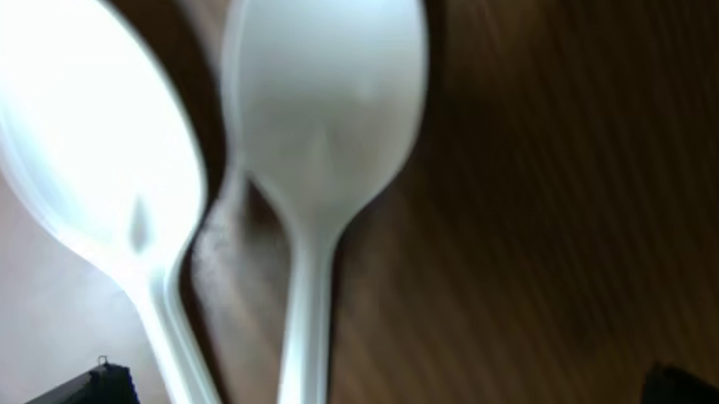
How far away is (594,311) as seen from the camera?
13.2 centimetres

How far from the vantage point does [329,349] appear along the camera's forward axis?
136 millimetres

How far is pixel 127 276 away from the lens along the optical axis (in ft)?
0.41

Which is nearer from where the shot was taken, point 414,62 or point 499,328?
point 414,62

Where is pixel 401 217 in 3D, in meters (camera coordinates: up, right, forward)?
(-0.004, 0.010, 0.124)

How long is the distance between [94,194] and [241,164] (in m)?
0.03

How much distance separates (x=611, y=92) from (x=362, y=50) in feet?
0.18

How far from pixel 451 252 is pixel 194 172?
0.06 m

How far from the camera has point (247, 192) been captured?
122 mm

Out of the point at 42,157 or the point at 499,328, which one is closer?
the point at 42,157

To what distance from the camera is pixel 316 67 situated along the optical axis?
0.352 feet

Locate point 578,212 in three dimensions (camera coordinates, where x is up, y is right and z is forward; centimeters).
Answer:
(-0.3, 5.1, 12.3)

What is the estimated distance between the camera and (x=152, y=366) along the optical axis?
0.14 m

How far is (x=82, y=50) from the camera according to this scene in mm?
104

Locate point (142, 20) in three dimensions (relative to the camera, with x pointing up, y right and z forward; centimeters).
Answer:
(3.6, -4.3, 11.0)

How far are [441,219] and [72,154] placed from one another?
0.08 meters

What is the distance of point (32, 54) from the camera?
105mm

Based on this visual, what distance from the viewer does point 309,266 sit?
126 mm

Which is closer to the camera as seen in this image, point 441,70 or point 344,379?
point 441,70

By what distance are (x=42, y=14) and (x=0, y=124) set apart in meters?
0.02
